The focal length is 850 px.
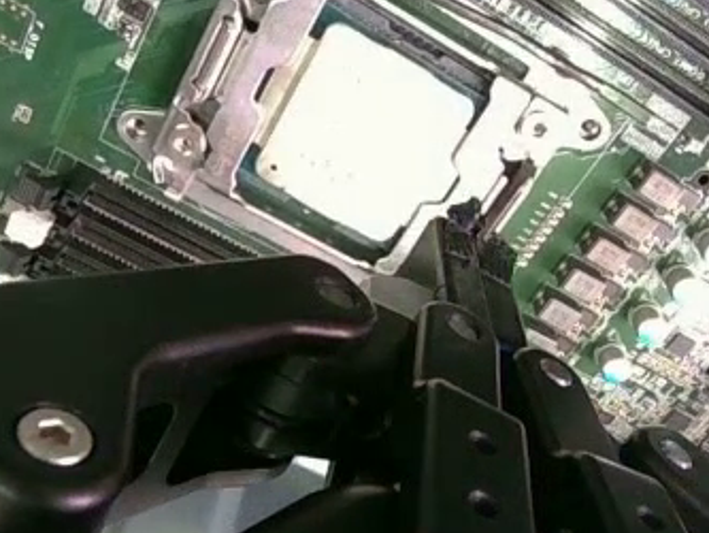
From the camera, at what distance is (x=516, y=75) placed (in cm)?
19.6

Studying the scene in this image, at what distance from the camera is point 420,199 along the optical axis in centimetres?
20.6

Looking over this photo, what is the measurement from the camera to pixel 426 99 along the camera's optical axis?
19.4cm

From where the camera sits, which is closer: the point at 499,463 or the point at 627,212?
the point at 499,463

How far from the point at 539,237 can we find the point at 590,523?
0.427ft

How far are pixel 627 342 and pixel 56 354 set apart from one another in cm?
18.0

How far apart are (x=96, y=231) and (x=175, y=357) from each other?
13.9 cm

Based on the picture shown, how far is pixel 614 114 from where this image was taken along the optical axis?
20.0 cm

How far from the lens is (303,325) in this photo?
105 mm

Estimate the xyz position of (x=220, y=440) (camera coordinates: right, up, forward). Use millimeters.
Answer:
(-17, -22, 108)

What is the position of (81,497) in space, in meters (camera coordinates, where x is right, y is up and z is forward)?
(-0.022, -0.019, 0.069)

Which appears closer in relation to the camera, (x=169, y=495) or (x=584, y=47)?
(x=169, y=495)

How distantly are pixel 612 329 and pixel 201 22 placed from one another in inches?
5.18

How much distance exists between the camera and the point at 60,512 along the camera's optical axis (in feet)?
0.22

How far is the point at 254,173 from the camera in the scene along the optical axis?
209mm

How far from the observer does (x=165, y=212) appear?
21.8cm

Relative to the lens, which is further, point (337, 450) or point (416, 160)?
point (416, 160)

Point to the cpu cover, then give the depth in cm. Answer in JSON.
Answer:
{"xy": [218, 75], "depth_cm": 19.6}
